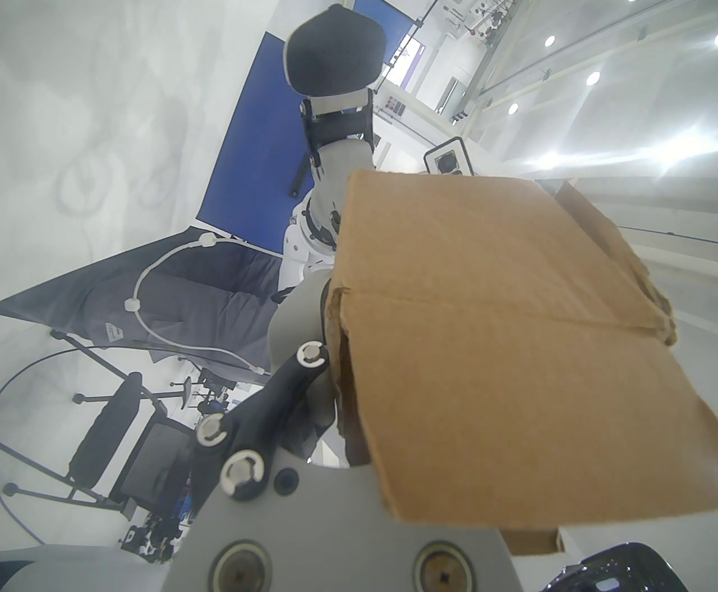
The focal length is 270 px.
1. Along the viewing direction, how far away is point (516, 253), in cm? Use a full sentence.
Measured from the camera, point (516, 253) is 9.8 centimetres away.
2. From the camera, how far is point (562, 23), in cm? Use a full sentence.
The distance between the lens and point (562, 23) is 391.9 centimetres.
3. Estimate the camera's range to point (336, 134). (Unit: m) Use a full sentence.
Point (336, 134) sits 0.185 metres from the camera.
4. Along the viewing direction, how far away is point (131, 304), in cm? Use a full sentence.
In this image, the depth of point (131, 304) is roughly 55.6 centimetres.
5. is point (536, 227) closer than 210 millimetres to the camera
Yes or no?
Yes.
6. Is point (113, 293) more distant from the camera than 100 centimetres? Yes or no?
No.
